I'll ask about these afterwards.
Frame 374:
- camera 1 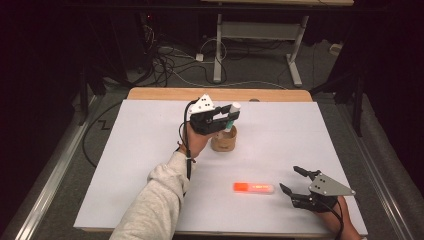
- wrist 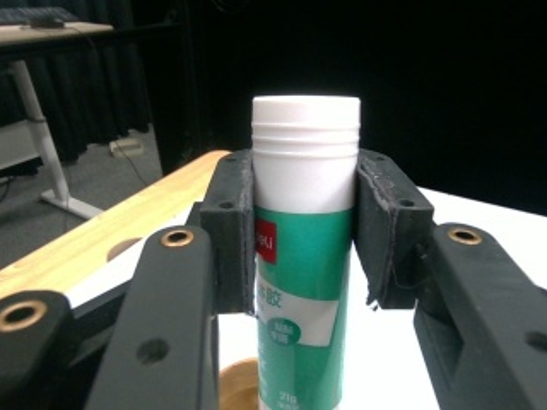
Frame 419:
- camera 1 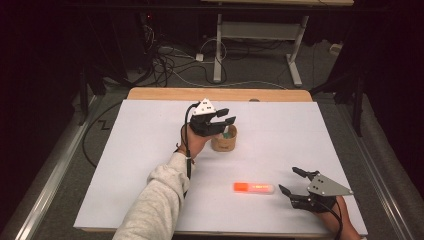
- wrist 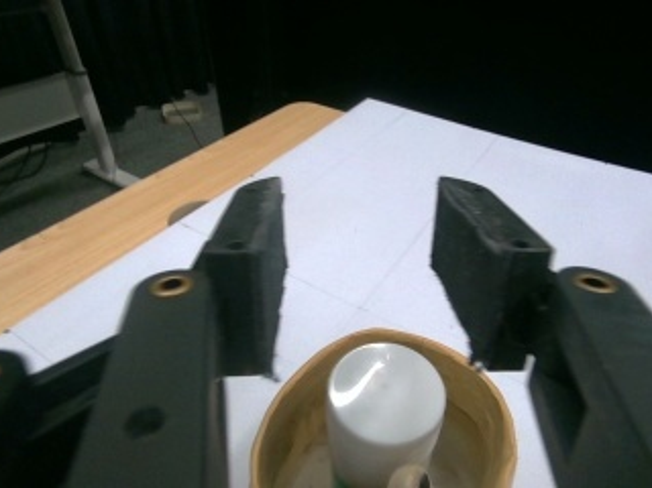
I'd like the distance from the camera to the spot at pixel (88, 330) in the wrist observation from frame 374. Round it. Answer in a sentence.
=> Its depth is about 7 centimeters.
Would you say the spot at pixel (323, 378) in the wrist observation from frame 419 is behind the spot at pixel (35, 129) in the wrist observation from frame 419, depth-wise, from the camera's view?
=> no
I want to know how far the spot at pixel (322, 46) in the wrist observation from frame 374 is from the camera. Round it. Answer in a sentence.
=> That's 76 centimeters.
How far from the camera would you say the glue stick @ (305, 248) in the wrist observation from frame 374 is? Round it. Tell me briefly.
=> Estimated at 9 centimeters.
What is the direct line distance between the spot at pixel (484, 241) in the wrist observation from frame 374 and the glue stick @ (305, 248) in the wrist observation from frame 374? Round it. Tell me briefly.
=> Around 4 centimeters.
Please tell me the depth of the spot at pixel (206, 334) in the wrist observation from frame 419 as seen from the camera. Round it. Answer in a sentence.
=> The spot at pixel (206, 334) in the wrist observation from frame 419 sits about 7 centimeters away.
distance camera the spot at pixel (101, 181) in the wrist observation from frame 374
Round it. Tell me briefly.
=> 185 centimeters, roughly.
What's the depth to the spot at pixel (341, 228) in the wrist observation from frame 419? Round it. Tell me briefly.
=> Depth: 32 centimeters.
